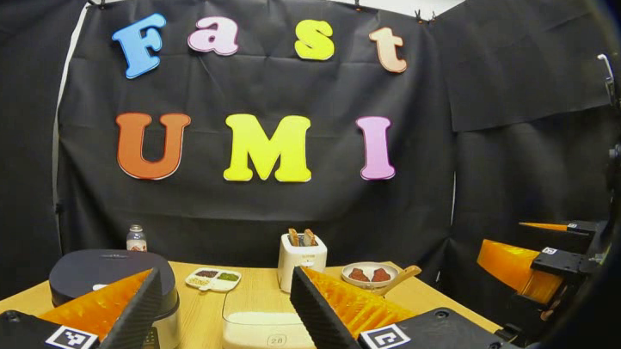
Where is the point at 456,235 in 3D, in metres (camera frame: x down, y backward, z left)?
(0.294, -1.031, -0.639)

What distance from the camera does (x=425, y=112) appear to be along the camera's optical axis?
1.123 metres

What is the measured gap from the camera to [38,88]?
608mm

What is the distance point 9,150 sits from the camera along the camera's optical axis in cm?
51.9

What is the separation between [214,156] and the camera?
97.0cm

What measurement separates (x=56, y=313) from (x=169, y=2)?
138.1 cm

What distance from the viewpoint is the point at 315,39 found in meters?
1.058

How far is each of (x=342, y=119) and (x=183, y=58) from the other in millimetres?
711

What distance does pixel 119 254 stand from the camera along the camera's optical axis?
410mm

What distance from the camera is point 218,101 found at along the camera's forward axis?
38.43 inches

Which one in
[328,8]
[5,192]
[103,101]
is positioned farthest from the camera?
[328,8]

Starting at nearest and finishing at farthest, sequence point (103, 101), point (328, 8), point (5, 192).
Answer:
point (5, 192) < point (103, 101) < point (328, 8)

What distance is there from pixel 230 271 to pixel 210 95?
740 millimetres

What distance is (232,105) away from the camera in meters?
0.990

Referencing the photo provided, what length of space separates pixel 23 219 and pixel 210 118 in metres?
0.904

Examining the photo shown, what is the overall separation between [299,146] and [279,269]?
51.8 cm

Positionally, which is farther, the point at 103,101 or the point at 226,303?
the point at 103,101

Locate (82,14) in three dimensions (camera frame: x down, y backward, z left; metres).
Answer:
(-0.883, -0.743, 1.028)

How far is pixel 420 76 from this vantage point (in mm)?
1117

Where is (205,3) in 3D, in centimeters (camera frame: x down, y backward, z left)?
(-88.4, -94.4, 42.1)

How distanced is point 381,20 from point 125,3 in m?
1.261

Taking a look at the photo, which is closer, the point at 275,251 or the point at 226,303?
the point at 226,303
